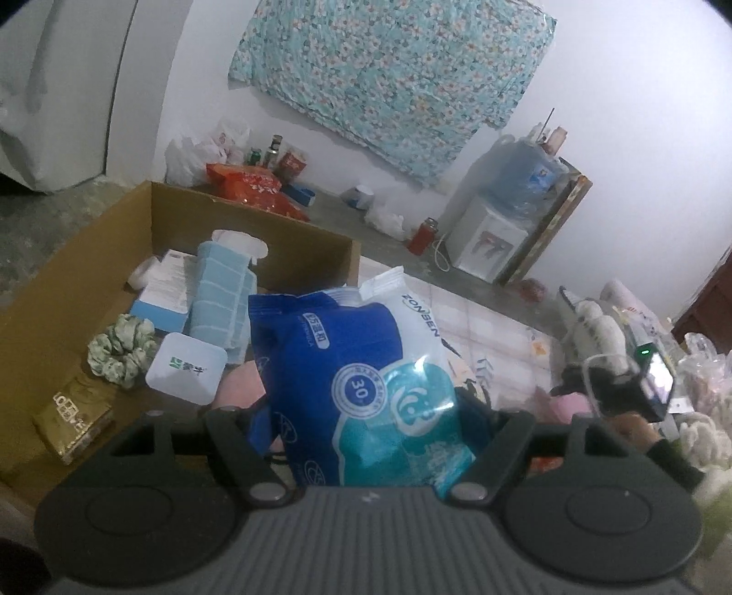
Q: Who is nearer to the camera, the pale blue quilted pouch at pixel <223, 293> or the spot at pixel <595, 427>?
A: the spot at pixel <595, 427>
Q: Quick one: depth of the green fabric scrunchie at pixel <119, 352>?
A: 27.4 cm
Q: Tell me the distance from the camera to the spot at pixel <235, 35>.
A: 111.7 cm
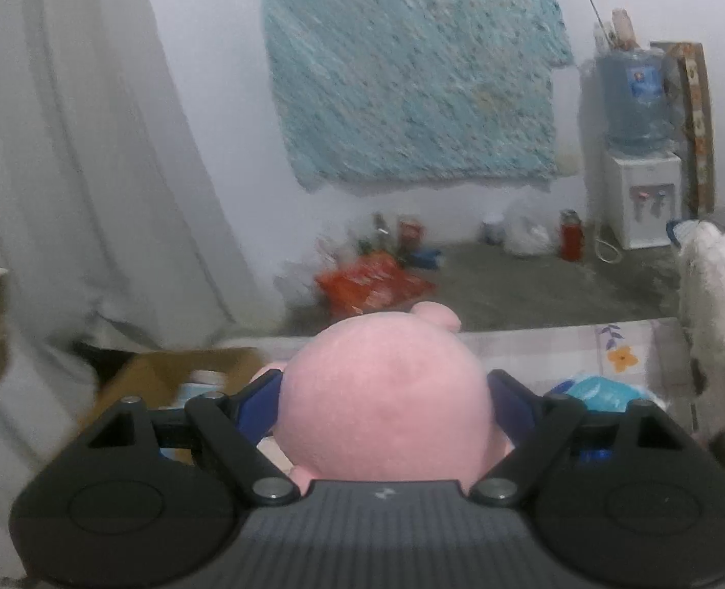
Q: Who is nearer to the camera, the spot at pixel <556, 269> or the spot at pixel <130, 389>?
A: the spot at pixel <130, 389>
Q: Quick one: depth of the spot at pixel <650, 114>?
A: 100.1 cm
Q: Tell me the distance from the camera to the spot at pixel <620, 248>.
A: 124.4 cm
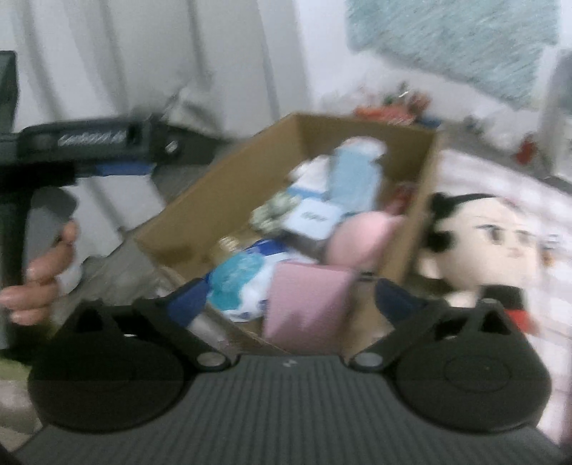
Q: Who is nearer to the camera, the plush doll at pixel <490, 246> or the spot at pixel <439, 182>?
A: the plush doll at pixel <490, 246>
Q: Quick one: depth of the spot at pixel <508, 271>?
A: 21.1 cm
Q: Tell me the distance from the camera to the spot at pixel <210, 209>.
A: 38.6 cm
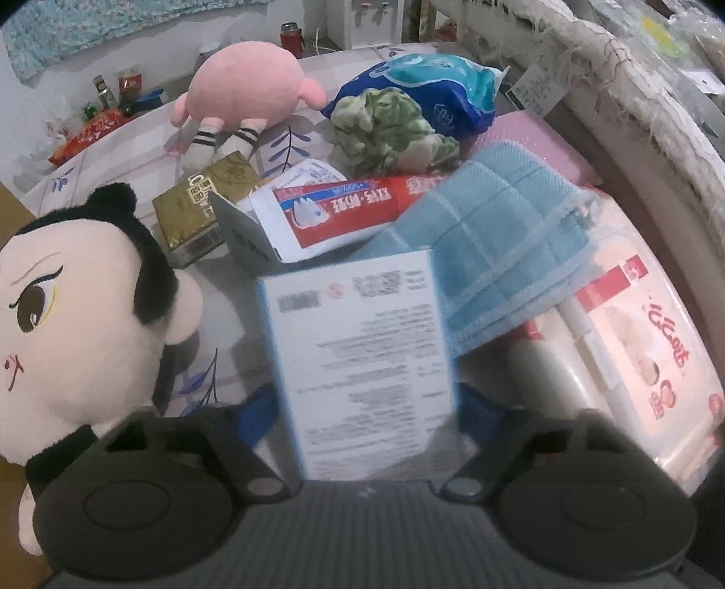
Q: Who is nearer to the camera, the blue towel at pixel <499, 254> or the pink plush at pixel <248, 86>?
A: the blue towel
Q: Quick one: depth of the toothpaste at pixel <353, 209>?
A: 15.5 cm
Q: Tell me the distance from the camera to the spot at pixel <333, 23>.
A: 108.3 cm
